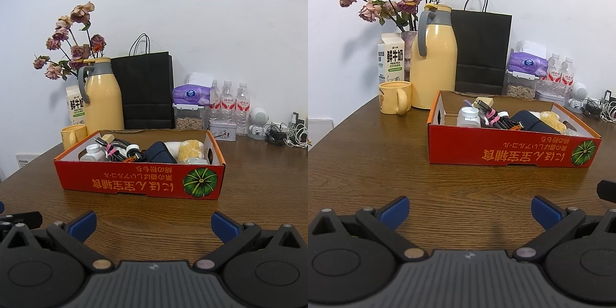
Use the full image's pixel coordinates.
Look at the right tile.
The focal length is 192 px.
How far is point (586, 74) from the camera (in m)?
0.712
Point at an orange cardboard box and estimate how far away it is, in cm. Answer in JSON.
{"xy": [498, 150], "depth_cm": 30.4}
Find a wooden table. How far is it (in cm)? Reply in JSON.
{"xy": [369, 164], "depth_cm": 29.3}
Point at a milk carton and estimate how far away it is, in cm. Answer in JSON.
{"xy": [391, 58], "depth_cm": 52.4}
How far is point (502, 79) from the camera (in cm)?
62.8
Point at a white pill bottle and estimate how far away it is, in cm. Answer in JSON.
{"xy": [468, 117], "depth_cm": 32.4}
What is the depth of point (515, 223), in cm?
22.0
